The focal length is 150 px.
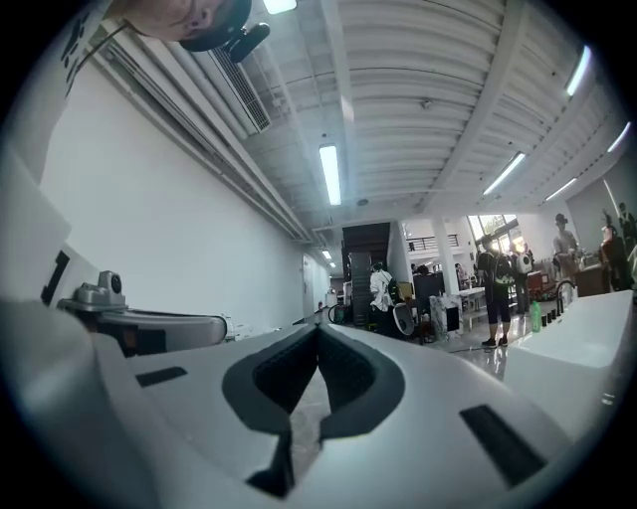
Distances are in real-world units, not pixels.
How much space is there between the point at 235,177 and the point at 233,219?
1.863 ft

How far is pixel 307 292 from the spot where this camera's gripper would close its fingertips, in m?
4.489

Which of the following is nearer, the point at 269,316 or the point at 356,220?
the point at 269,316

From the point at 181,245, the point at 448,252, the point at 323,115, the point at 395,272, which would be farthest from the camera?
the point at 395,272

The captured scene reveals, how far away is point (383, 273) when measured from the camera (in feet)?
7.076

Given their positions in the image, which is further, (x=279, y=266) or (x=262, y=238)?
(x=279, y=266)

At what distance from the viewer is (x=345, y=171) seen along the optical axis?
2.077 m

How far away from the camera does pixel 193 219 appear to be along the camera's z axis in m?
1.181

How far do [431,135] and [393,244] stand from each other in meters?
2.753

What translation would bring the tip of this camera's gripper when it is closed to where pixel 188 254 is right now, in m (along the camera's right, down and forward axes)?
(-1.165, -0.027, 1.001)

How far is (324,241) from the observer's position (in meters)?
4.236

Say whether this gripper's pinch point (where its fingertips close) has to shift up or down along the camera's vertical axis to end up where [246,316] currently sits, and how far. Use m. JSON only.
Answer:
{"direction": "down", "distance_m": 0.793}

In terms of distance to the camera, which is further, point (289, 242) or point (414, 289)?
point (289, 242)

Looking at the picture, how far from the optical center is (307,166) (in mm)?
1955

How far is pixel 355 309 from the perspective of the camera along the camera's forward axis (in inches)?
118.99

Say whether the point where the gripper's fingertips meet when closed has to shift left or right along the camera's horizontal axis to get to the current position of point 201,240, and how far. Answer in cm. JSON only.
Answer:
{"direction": "left", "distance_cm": 115.2}

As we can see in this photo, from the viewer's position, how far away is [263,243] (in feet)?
7.962

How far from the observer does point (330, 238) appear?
4.240 m

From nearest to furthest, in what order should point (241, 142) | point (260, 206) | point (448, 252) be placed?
point (241, 142)
point (260, 206)
point (448, 252)

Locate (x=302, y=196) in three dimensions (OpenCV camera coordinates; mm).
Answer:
(-296, -1014, 2616)

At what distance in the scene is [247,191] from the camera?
78.21 inches

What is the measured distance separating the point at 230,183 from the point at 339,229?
108.19 inches

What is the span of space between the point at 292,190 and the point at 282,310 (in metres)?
2.251

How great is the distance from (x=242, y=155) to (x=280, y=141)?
20.14 inches

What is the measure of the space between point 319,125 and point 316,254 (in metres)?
4.158

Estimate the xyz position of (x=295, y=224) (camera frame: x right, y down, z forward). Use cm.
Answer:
(-47.9, -57.5, 303.0)

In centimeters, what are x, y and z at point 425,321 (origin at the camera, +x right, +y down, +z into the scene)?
(209.3, 136.2, 241.1)
